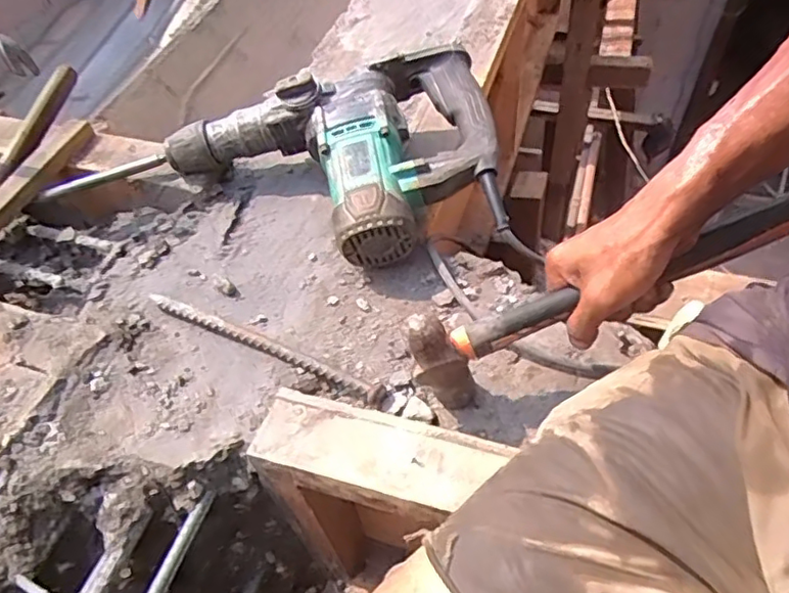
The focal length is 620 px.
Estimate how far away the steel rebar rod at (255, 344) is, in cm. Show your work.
Opposite edges: (148, 294), (377, 395)
True size: about 24.3 cm
Size in pixels = sqrt((377 - 148)^2 + (395 - 294)^2) = 250 px
Depth = focal length * true size / size in pixels = 620 * 24.3 / 250 = 60.3 cm
